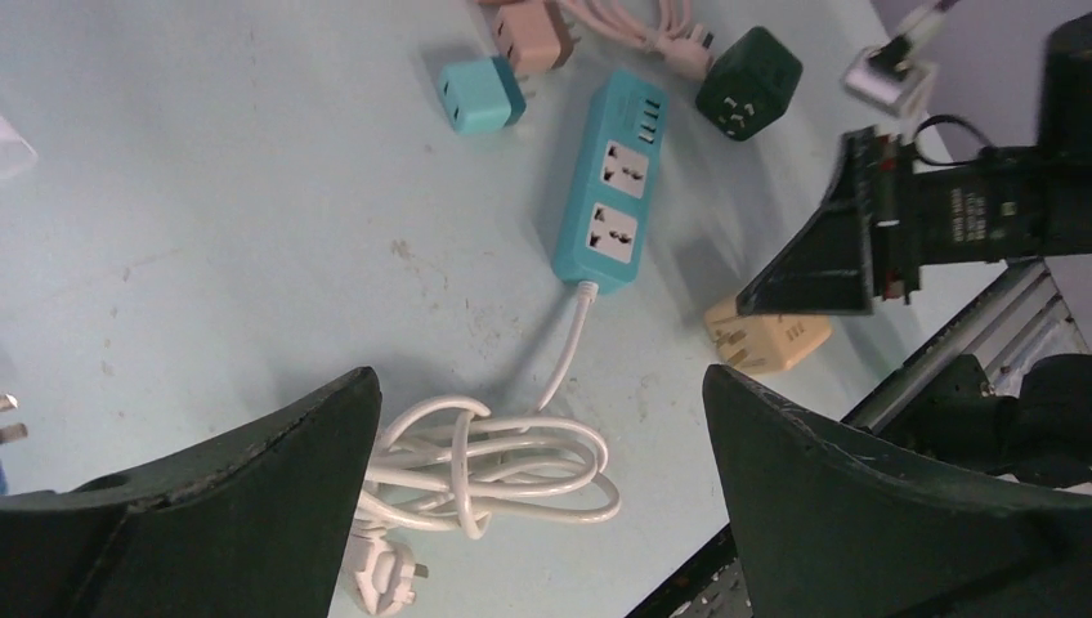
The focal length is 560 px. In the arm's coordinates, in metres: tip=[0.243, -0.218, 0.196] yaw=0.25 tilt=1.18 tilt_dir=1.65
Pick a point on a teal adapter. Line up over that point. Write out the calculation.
Teal adapter: at (600, 241)
Where the gripper would land: (425, 415)
Error right in the picture ≈ 0.105 m
Error up in the picture ≈ 0.113 m
Picture right, in the arm's axes = (cos(yaw), sin(yaw)) = (cos(0.25), sin(0.25)) = (0.969, 0.247)
Picture up, in the arm's axes = (-sin(yaw), cos(yaw)) = (-0.247, 0.969)
Move = error right × picture right + error up × picture up = 0.105 × (0.969, 0.247) + 0.113 × (-0.247, 0.969) = (0.074, 0.135) m
New position = tip + move = (0.243, -0.218) + (0.074, 0.135) = (0.317, -0.083) m
Distance to move = √(0.074² + 0.135²) = 0.154 m
Already lined up (within 0.02 m)? 0.154 ≥ 0.02, so no
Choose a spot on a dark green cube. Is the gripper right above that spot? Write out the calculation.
Dark green cube: at (748, 86)
Where the gripper would land: (425, 415)
Error right in the picture ≈ 0.228 m
Error up in the picture ≈ 0.253 m
Picture right, in the arm's axes = (cos(yaw), sin(yaw)) = (cos(0.25), sin(0.25)) = (0.969, 0.247)
Picture up, in the arm's axes = (-sin(yaw), cos(yaw)) = (-0.247, 0.969)
Move = error right × picture right + error up × picture up = 0.228 × (0.969, 0.247) + 0.253 × (-0.247, 0.969) = (0.158, 0.301) m
New position = tip + move = (0.243, -0.218) + (0.158, 0.301) = (0.401, 0.083) m
Distance to move = √(0.158² + 0.301²) = 0.340 m
Lined up (within 0.02 m)? 0.340 ≥ 0.02, so no
